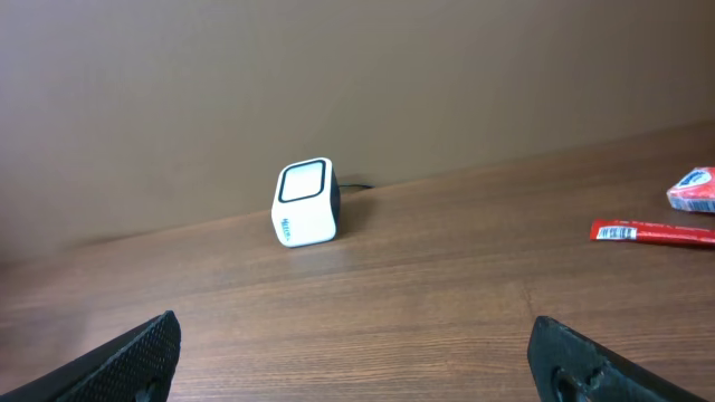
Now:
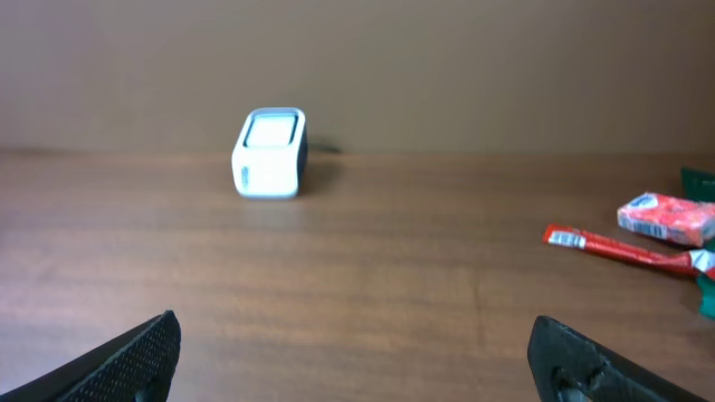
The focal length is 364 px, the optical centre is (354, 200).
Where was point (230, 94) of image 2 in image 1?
[260, 154]
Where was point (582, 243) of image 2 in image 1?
[633, 234]
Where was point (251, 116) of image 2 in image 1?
[283, 173]
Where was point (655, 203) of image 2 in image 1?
[707, 178]
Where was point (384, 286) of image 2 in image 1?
[434, 312]
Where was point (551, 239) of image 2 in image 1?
[599, 235]
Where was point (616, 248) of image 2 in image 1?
[672, 233]
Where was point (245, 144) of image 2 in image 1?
[280, 199]
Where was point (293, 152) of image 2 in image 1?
[325, 197]
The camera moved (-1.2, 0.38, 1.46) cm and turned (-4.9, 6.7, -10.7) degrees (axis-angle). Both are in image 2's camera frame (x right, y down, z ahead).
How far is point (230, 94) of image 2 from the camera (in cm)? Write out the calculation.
In image 1: (260, 154)
Lens distortion: small
Corrected for the turn = (260, 154) rotated by (4.9, -6.7, 10.7) degrees = (225, 98)
Disparity in x = 225 - 230 = -5 px, too small to triangulate
Estimated depth ≈ 59.8 cm
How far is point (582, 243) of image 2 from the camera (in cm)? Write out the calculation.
In image 1: (633, 234)
Lens distortion: small
Corrected for the turn = (633, 234) rotated by (4.9, -6.7, 10.7) degrees = (562, 245)
Disparity in x = 562 - 582 = -20 px
Pixels from centre = 562 - 354 = 208 px
Depth = (focal length × move right - pixels from centre × move ahead) / disparity = (364 × (-1.2) - 208 × 1.46) / (-20) = (-436.8 - 303.68) / (-20) = -740.48 / (-20) = 37.0 cm
